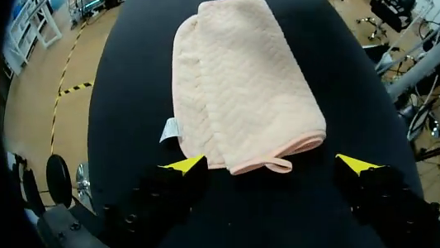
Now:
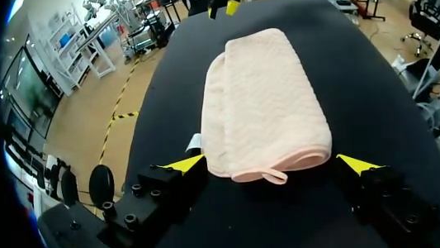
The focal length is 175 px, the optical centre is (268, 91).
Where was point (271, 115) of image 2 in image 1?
[262, 95]
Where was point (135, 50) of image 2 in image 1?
[83, 13]
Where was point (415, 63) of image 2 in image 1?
[372, 47]
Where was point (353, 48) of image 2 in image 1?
[330, 28]
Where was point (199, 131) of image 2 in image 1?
[172, 115]
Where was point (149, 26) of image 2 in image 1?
out of view
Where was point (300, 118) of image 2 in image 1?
[293, 100]
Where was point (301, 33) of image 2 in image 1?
[278, 4]
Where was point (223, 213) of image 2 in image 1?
[218, 209]
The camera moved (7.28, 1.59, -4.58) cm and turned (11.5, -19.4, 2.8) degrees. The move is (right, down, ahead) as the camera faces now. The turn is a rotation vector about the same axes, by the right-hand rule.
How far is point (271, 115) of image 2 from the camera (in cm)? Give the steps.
In image 1: (262, 95)
Lens distortion: small
Corrected for the turn = (262, 95) rotated by (-11.5, 19.4, -2.8) degrees = (325, 131)
Parallax in x = 325 − 271 = 54 px
Pixels from centre = 325 − 268 = 57 px
Depth = (focal length × move right − pixels from centre × move ahead) ÷ parallax = (175 × 7.28 − 57 × (-4.58)) ÷ 54 = (1274 − (-261.06)) ÷ 54 = 1535.06 ÷ 54 = 28.4 cm
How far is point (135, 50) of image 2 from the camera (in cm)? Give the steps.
In image 1: (83, 13)
Lens distortion: too large to triangulate
Estimated depth ≈ 185.7 cm
